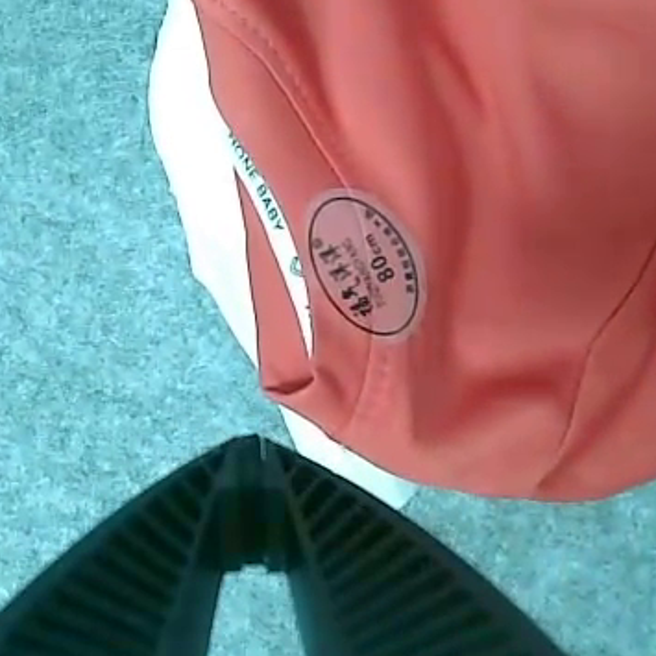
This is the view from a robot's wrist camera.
Let me know the length of the round size sticker. A rough figure will do. Use a full sentence.
The real-world length of the round size sticker comes to approximately 0.03 meters.
0.011 meters of clearance, enough for the round size sticker? True or false?
False.
How far from the round size sticker at [361, 255] is the white garment at [196, 148]? A rough figure will do. Use a full sentence.
The real-world distance between the white garment at [196, 148] and the round size sticker at [361, 255] is approximately 0.06 meters.
Please identify which of the white garment at [196, 148] and the round size sticker is nearest the camera. Use a full sentence.
Comparing the white garment at [196, 148] with the round size sticker, the nearer to the camera is the round size sticker.
